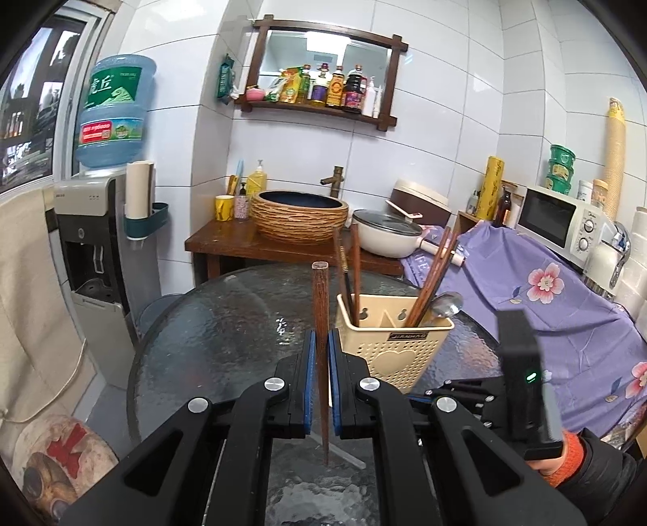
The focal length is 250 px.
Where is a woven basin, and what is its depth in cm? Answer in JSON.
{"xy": [299, 218], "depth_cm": 79.7}
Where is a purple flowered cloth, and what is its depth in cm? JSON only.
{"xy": [502, 285], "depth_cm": 77.5}
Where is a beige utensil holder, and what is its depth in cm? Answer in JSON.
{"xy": [396, 353], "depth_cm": 27.1}
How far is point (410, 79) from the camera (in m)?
0.925
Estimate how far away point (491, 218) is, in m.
1.057
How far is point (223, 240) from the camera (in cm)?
82.4
